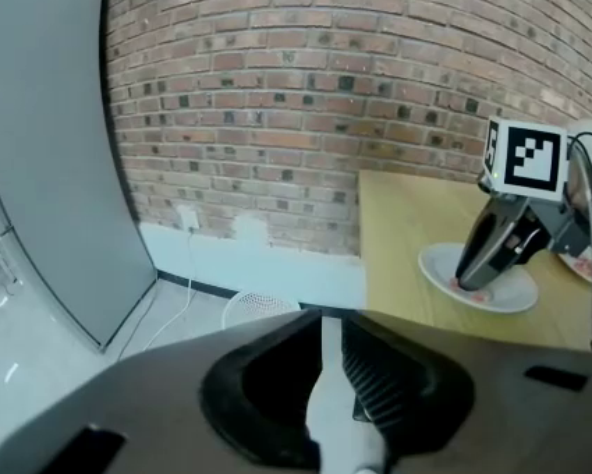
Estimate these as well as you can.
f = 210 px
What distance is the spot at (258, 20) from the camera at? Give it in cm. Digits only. 41
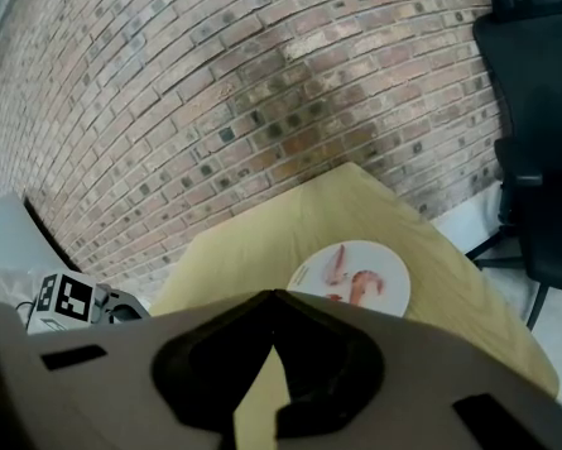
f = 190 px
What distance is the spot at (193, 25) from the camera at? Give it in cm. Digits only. 32
